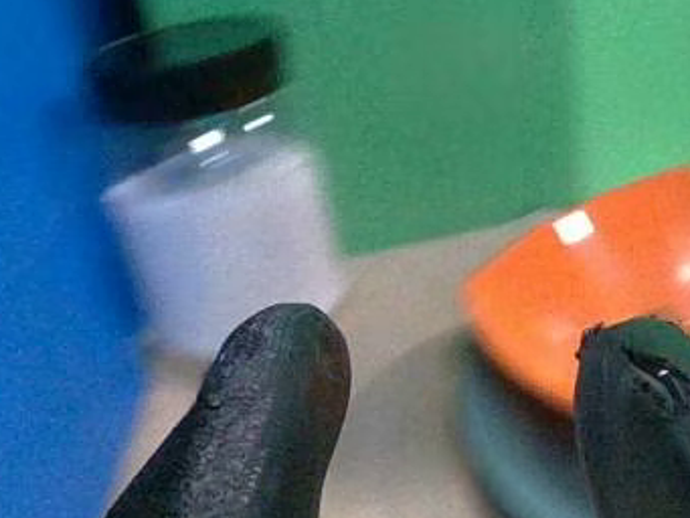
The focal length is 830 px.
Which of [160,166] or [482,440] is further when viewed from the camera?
[160,166]

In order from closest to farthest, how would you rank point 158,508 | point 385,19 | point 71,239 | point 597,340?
point 158,508, point 597,340, point 71,239, point 385,19

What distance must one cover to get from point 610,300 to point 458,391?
0.082 meters

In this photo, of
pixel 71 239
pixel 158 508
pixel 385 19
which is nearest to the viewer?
pixel 158 508

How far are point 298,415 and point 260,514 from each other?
0.51 inches

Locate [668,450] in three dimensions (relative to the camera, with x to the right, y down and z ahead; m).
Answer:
(0.028, 0.017, 0.070)

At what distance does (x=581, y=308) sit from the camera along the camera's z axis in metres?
0.369

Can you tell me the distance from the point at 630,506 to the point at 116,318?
0.353m

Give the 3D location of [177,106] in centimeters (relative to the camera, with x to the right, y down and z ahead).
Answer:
(-7.2, -6.5, 35.9)

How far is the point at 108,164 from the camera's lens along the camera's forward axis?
0.406 m

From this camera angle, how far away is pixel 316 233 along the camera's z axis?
16.89 inches

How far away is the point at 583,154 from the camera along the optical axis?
1.682 ft

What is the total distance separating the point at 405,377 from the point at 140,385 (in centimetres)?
13.1

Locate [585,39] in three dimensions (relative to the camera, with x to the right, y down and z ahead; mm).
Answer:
(142, -129, 482)

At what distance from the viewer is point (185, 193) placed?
38.5 centimetres

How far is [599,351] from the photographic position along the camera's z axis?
92 millimetres

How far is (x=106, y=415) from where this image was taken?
36.7 cm

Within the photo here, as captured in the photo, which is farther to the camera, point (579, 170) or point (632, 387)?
point (579, 170)

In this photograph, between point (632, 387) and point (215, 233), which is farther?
point (215, 233)

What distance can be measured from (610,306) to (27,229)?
25.5 cm

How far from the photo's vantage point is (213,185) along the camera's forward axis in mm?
386

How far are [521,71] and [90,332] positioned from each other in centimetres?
28.2

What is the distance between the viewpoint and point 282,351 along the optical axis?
0.084 metres
